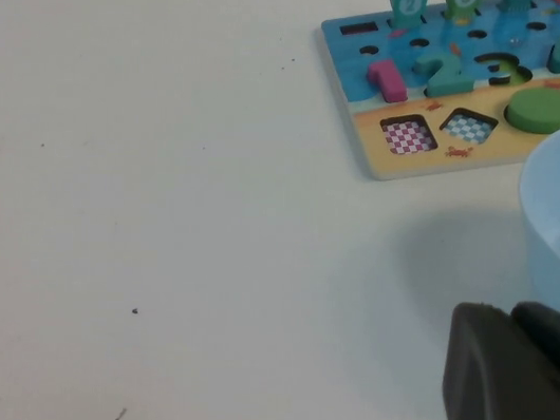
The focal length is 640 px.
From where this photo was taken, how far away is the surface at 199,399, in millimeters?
251

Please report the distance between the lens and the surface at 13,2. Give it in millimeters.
585

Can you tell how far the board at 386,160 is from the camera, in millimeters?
345

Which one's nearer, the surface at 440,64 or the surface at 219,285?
surface at 219,285

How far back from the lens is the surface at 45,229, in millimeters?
338

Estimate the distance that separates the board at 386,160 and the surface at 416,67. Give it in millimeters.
95

